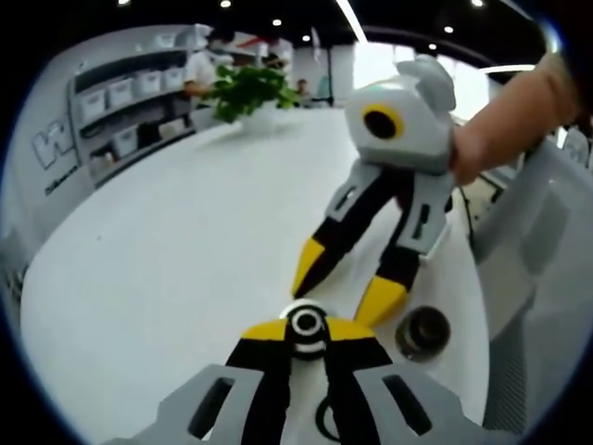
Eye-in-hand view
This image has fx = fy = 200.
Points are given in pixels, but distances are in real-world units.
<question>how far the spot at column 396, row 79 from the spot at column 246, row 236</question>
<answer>21.3 cm.</answer>
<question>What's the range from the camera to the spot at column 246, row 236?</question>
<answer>22.3 cm.</answer>
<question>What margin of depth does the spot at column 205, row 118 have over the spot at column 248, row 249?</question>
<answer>82.2 cm.</answer>
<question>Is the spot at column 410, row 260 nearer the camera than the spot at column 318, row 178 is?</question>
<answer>Yes.</answer>
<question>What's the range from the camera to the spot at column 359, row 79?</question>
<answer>352.1 cm.</answer>
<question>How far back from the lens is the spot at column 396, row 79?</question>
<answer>9.3 cm.</answer>
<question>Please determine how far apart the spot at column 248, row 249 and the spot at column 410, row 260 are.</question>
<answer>16.0 cm.</answer>
